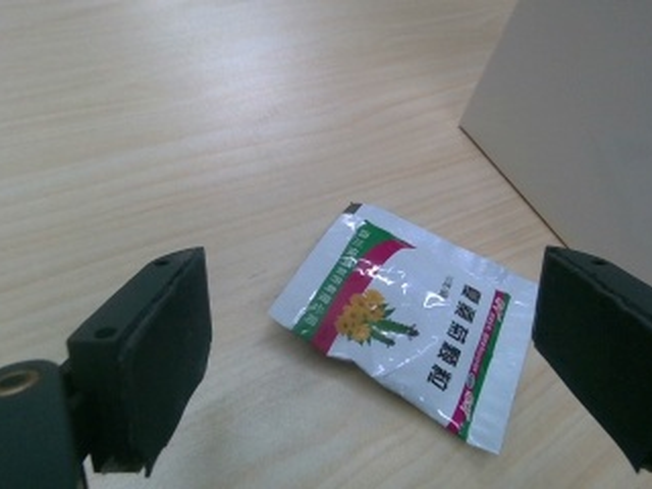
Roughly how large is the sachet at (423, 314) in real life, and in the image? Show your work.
Actual span: about 8.6 cm
Edges: (316, 246), (518, 374)
Span in the image = sqrt((518 - 316)^2 + (374 - 246)^2) = 239 px
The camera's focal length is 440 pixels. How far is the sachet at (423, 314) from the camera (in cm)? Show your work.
Depth = focal length * actual span / span in the image = 440 * 8.6 / 239 = 15.8 cm
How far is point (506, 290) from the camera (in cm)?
17.3
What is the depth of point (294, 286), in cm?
16.0
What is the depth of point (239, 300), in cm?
15.9
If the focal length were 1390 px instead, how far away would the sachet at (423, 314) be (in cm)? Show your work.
Depth = focal length * actual span / span in the image = 1390 * 8.6 / 239 = 50.0 cm
